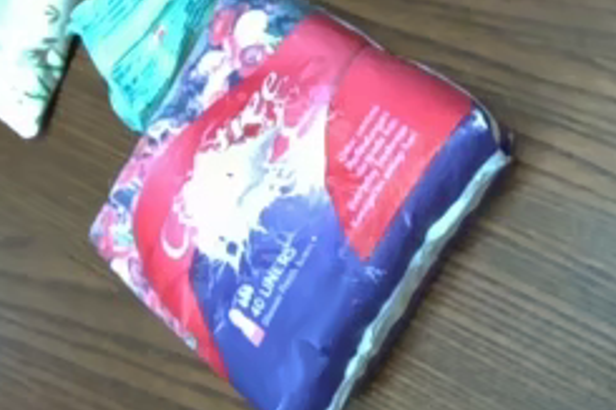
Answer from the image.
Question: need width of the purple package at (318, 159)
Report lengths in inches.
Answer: 4.8 inches

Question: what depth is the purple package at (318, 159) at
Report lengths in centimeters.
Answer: 28.4 centimeters

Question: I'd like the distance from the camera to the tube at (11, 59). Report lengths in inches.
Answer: 16.8 inches

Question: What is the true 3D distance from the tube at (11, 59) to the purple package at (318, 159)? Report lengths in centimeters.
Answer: 22.3 centimeters

